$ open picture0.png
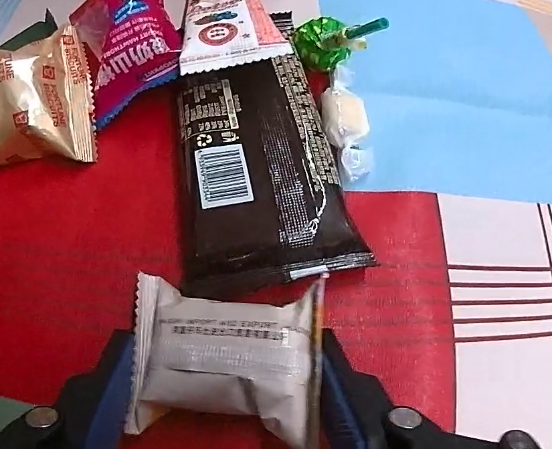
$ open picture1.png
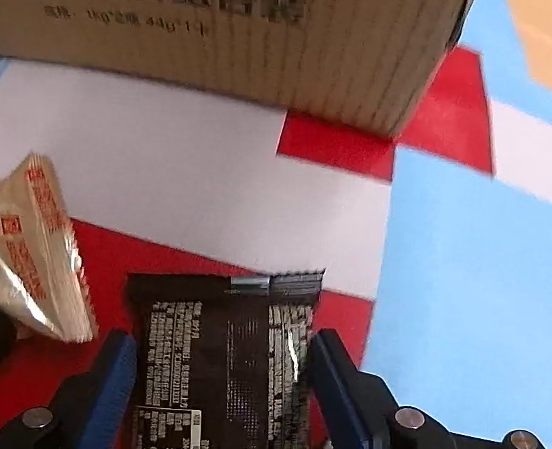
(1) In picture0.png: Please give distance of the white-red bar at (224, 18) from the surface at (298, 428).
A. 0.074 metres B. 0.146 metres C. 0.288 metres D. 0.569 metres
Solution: B
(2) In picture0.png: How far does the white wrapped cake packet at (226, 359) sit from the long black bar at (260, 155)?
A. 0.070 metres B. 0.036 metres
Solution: A
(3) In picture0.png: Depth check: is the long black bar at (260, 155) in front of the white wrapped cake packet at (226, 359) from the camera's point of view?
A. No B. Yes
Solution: A
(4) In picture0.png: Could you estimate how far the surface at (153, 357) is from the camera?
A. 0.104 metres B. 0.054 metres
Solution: A
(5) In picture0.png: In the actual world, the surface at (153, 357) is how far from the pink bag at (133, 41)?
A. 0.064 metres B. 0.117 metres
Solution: B
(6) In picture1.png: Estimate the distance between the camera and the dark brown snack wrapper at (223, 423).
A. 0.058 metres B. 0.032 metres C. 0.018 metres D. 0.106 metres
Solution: D
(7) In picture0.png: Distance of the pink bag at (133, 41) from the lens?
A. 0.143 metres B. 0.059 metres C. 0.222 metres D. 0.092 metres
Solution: A
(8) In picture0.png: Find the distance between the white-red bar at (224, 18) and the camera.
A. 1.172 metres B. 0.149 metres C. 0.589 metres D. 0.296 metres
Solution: B
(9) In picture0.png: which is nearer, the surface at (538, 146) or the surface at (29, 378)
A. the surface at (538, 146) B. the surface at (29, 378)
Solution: B
